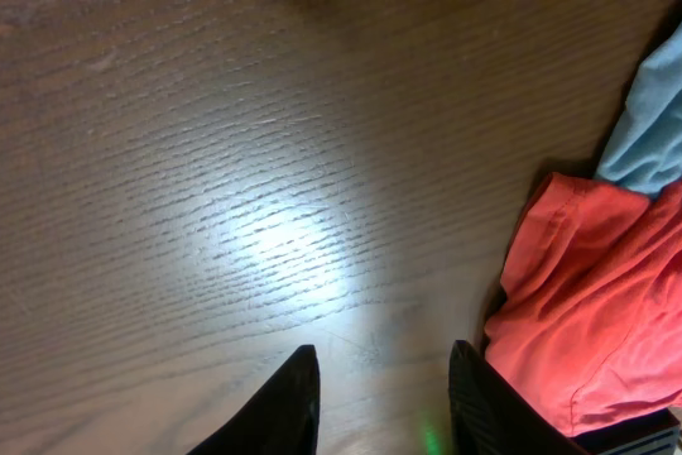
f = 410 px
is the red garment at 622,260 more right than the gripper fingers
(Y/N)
Y
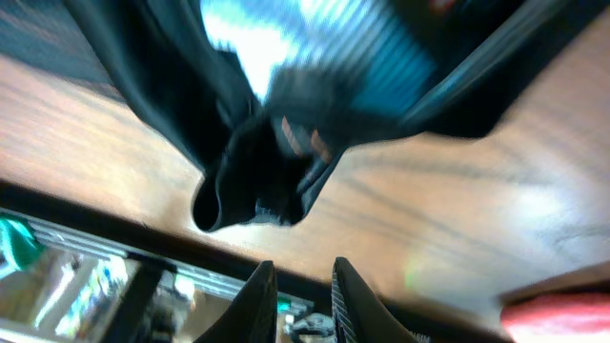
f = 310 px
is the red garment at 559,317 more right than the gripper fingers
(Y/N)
Y
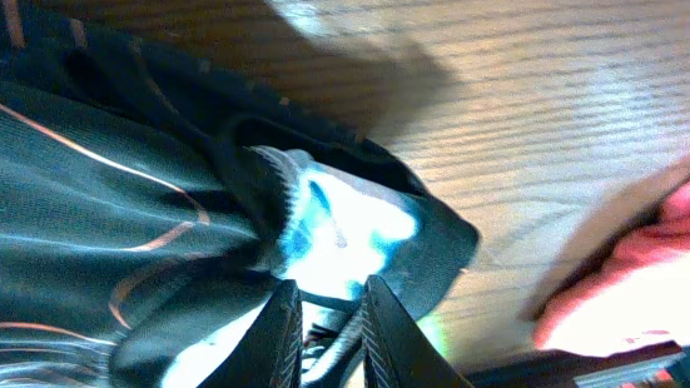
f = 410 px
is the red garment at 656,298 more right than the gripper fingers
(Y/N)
Y
